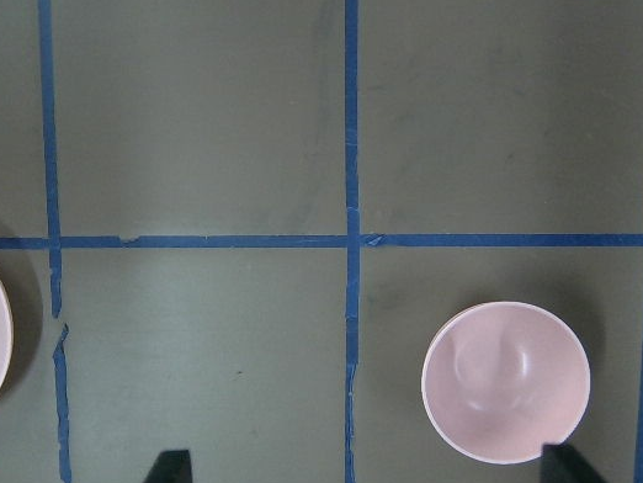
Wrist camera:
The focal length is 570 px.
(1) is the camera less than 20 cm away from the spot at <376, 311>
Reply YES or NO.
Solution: NO
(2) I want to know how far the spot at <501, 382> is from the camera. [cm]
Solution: 45.6 cm
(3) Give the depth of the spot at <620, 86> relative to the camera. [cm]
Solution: 43.7 cm
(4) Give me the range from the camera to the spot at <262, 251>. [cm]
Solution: 45.8 cm
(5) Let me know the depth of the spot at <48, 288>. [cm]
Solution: 46.6 cm
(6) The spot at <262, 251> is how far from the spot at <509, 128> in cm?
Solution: 21.5 cm
